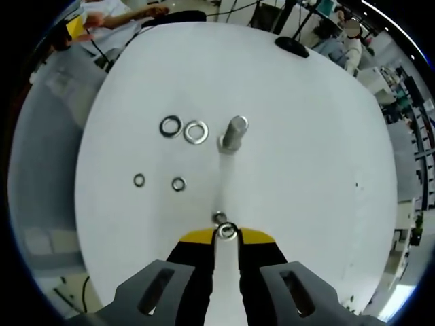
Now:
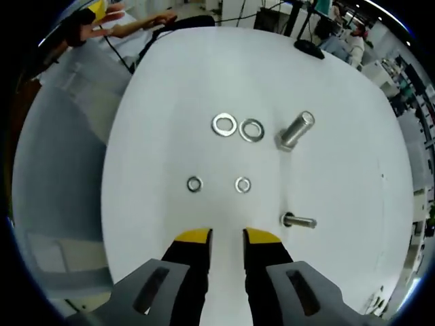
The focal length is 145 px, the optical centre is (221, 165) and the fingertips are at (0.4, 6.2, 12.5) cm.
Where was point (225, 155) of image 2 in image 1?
[167, 156]
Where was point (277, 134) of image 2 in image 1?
[219, 137]
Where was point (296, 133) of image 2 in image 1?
[233, 138]
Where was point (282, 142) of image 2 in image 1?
[224, 145]
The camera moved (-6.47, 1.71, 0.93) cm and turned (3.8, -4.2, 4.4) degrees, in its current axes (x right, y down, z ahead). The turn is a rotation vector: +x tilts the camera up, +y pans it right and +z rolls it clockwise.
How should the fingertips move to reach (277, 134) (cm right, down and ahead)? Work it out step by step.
Same point in image 1: (219, 137)
Lens distortion: too large to triangulate
Depth ~ 19.3 cm
Right of the camera ~ 8.0 cm
Down from the camera ~ -4.6 cm
Offset = (right, down, depth) - fingertips = (8.0, -4.6, 19.3) - (0.4, 6.2, 12.5) = (7.6, -10.8, 6.8) cm
Is that point where the fingertips would close? no
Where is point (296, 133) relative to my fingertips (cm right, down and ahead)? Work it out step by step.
Same point in image 1: (233, 138)
Lens distortion: too large to triangulate
Depth ~ 14.9 cm
Right of the camera ~ 8.6 cm
Down from the camera ~ -3.8 cm
Offset = (right, down, depth) - fingertips = (8.6, -3.8, 14.9) - (0.4, 6.2, 12.5) = (8.2, -10.0, 2.4) cm
Is that point where the fingertips would close? no
